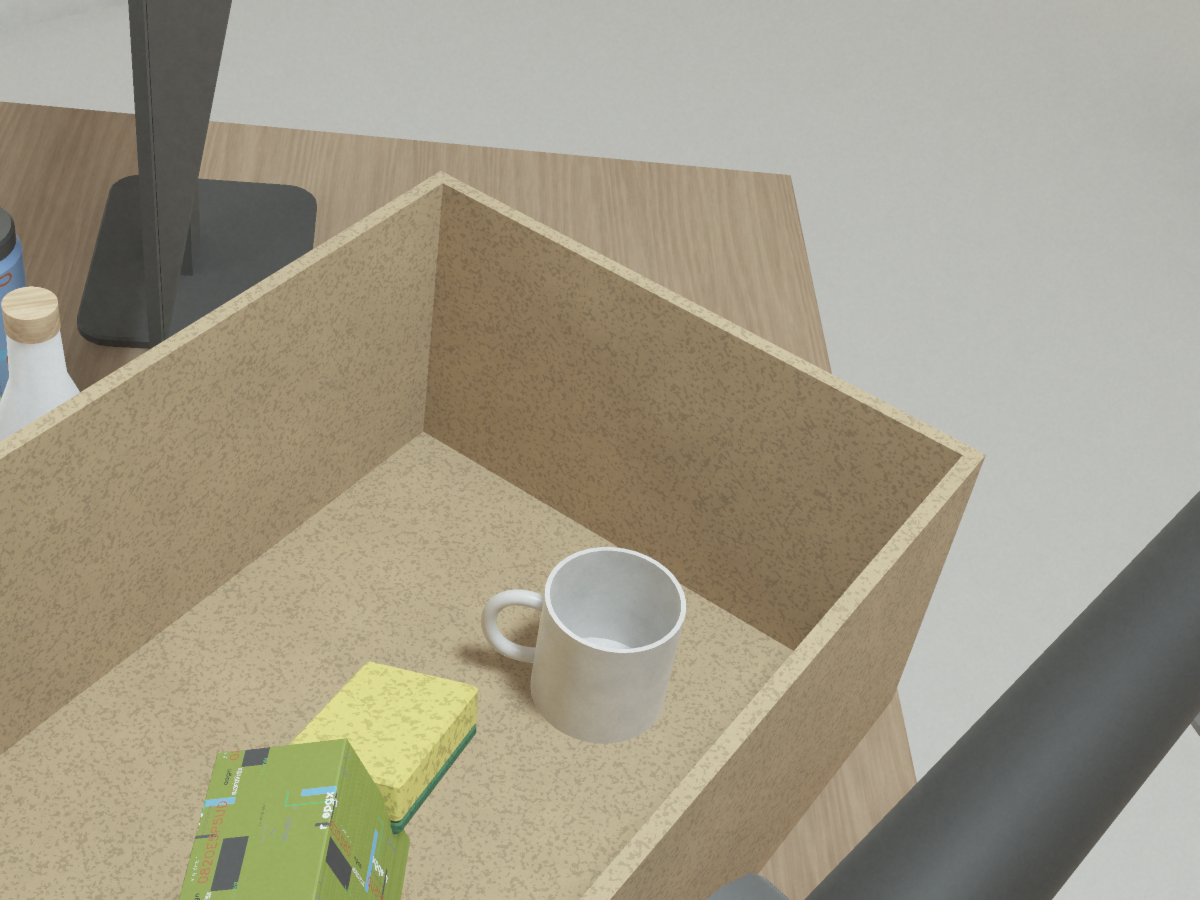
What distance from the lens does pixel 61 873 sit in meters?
0.942

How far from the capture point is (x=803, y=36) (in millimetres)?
3772

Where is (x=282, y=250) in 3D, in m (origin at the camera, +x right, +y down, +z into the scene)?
(-0.257, -0.161, 1.376)

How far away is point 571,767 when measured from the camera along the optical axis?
104.1cm

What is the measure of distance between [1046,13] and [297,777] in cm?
367.3

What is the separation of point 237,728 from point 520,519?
26.1 centimetres

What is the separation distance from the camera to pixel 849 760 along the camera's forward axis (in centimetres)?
107.7

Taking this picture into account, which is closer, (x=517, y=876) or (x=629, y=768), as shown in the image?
(x=517, y=876)

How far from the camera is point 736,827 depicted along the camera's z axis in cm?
88.1

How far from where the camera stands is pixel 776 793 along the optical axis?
3.051 ft

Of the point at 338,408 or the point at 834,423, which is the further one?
the point at 338,408

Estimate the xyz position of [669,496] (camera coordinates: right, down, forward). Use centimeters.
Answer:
(4.6, 3.1, 113.0)

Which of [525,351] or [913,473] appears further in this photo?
[525,351]

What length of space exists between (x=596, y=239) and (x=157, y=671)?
0.584 metres

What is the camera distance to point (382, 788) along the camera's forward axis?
0.777 metres

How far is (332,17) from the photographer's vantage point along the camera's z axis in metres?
3.565

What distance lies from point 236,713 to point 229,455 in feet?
0.517

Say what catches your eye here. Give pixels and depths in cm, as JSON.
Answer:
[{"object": "sponge", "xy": [399, 731], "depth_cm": 81.4}]
